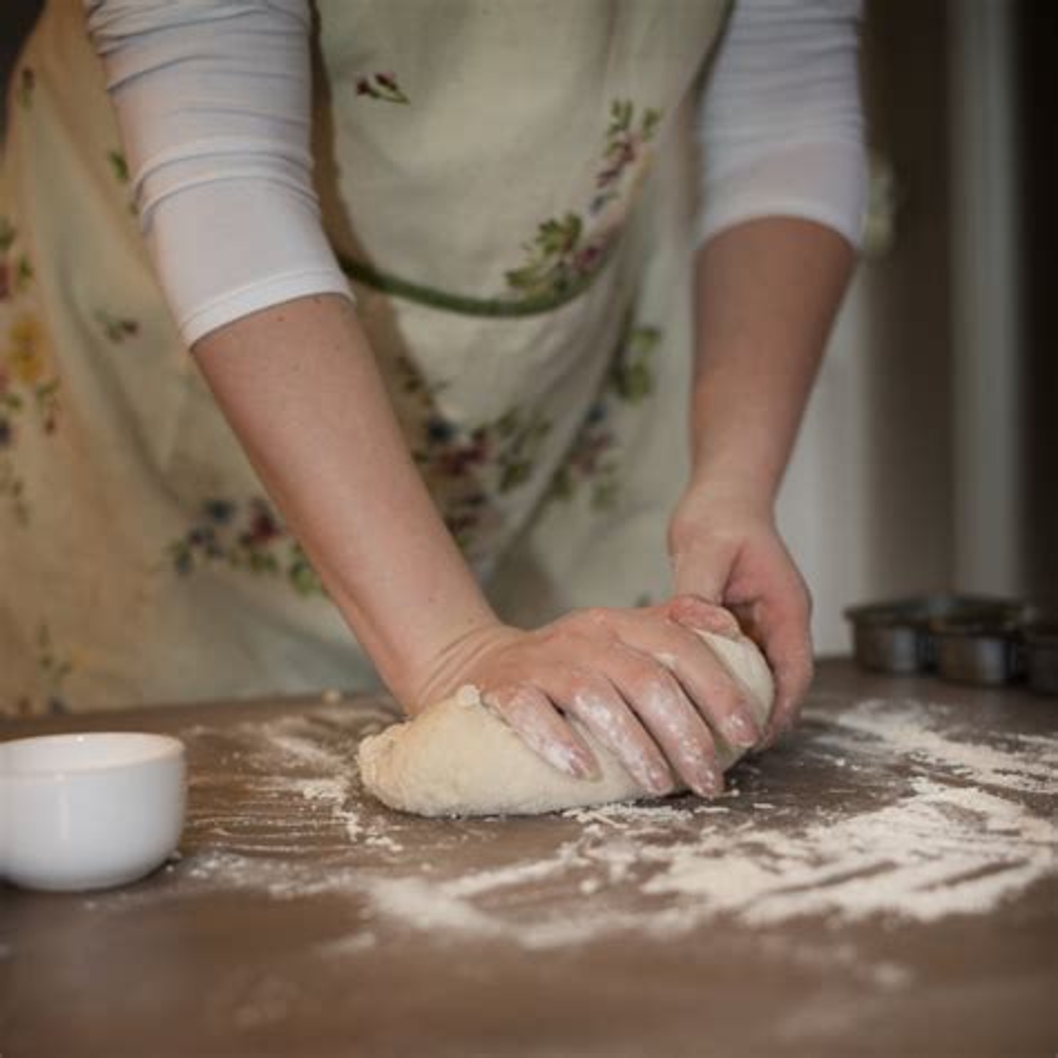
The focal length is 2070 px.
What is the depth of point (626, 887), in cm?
93.9
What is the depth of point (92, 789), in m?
0.94
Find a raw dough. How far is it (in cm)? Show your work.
Location: (512, 771)
Edge pixels: (364, 784), (771, 704)
Span in pixels = sqrt((771 - 364)^2 + (784 - 704)^2) = 415 px
Actual span ≈ 21.0 cm
Distance = focal length * actual span / span in pixels = 2070 * 21.0 / 415 = 104.7 cm
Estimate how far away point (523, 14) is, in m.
1.31
